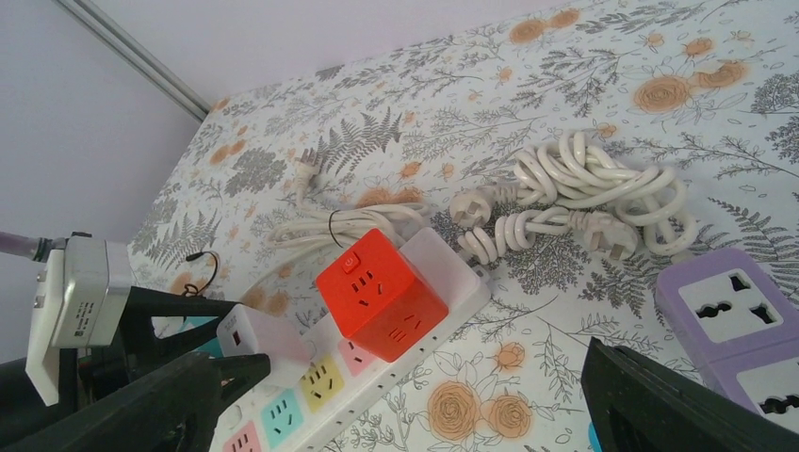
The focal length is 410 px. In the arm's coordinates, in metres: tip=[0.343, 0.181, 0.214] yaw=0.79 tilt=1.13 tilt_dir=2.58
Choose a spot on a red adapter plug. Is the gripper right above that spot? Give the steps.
Red adapter plug: at (386, 308)
Spot straight below the gripper: below the image
Error right in the image ≈ -0.070 m
Error up in the image ≈ 0.080 m
Image right, in the arm's axes = (cos(yaw), sin(yaw)) = (cos(0.79), sin(0.79)) = (0.704, 0.710)
Image up, in the arm's axes = (-sin(yaw), cos(yaw)) = (-0.710, 0.704)
Move = error right · image right + error up · image up = -0.070 · (0.704, 0.710) + 0.080 · (-0.710, 0.704) = (-0.106, 0.007) m
New position = tip + move = (0.343, 0.181) + (-0.106, 0.007) = (0.237, 0.188) m
Length of the move = √((-0.106)² + 0.007²) = 0.106 m
Lined up (within 0.02 m)? 0.106 ≥ 0.02, so no
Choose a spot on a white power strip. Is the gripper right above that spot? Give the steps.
White power strip: at (278, 419)
Spot straight below the gripper: below the image
Error right in the image ≈ -0.198 m
Error up in the image ≈ 0.036 m
Image right, in the arm's axes = (cos(yaw), sin(yaw)) = (cos(0.79), sin(0.79)) = (0.704, 0.710)
Image up, in the arm's axes = (-sin(yaw), cos(yaw)) = (-0.710, 0.704)
Move = error right · image right + error up · image up = -0.198 · (0.704, 0.710) + 0.036 · (-0.710, 0.704) = (-0.165, -0.115) m
New position = tip + move = (0.343, 0.181) + (-0.165, -0.115) = (0.178, 0.066) m
Length of the move = √((-0.165)² + (-0.115)²) = 0.201 m
Lined up (within 0.02 m)? 0.201 ≥ 0.02, so no
